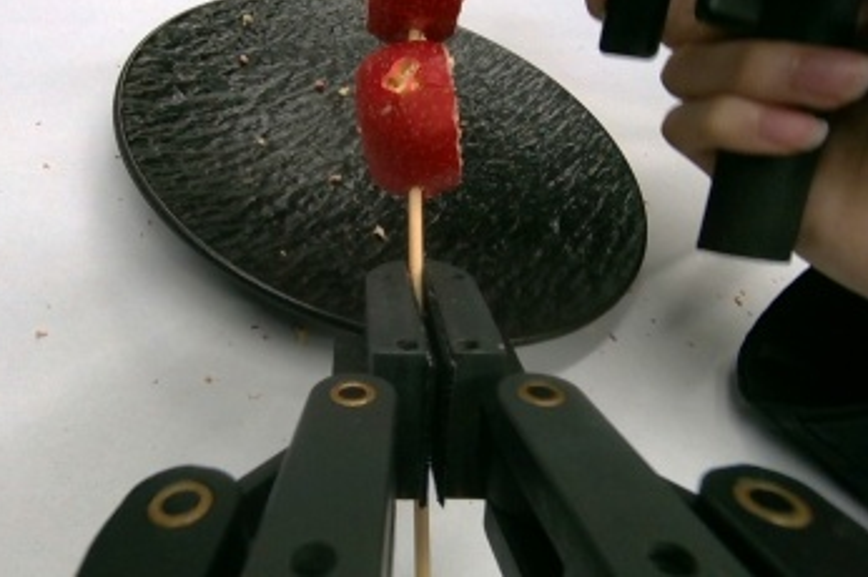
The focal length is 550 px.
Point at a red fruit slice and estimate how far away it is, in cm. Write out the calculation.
Position in the image: (405, 81)
Edges: (399, 43), (416, 184)
Span in the image = sqrt((416 - 399)^2 + (184 - 43)^2) = 142 px
Physical span ≈ 2.5 cm
Depth = focal length * physical span / span in the image = 550 * 2.5 / 142 = 9.7 cm
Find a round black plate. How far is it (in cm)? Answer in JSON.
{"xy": [239, 136], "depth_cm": 20.3}
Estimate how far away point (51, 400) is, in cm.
13.8
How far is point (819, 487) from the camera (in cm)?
17.8
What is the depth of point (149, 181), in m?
0.16
